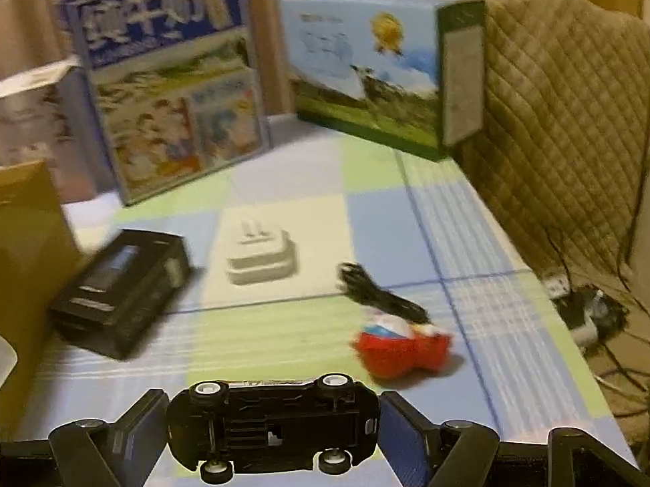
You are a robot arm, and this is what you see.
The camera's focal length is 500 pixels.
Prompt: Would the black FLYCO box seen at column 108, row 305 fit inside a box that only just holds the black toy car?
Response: no

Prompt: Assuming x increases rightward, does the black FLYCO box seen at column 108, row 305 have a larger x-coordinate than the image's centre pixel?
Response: no

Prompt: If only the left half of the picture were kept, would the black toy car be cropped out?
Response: no

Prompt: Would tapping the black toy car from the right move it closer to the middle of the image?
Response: no

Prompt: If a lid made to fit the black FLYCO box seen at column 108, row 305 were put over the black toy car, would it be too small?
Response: no

